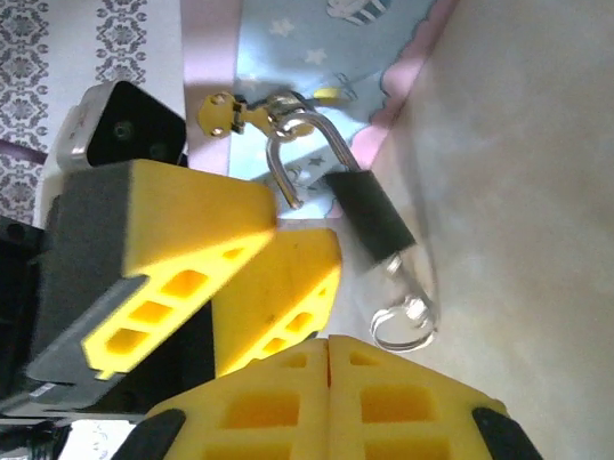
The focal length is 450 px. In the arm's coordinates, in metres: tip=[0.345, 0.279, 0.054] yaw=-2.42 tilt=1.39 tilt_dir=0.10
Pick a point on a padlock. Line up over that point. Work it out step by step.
Padlock: pixel (382, 234)
Going straight down, the gripper lands at: (506, 349)
Offset right in the image ~ -0.037 m
Offset up in the image ~ 0.028 m
Image right, in the arm's axes = (cos(yaw), sin(yaw)) = (cos(-2.42), sin(-2.42)) = (-0.751, -0.661)
Image up, in the arm's axes = (-sin(yaw), cos(yaw)) = (0.661, -0.751)
Move = offset right * image right + offset up * image up = -0.037 * (-0.751, -0.661) + 0.028 * (0.661, -0.751) = (0.046, 0.003) m
Goal = tip + move = (0.345, 0.279) + (0.046, 0.003) = (0.391, 0.282) m
Distance to move = sqrt(0.046**2 + 0.003**2) = 0.046 m
Lined up to begin with (within 0.02 m)? 0.046 >= 0.02, so no
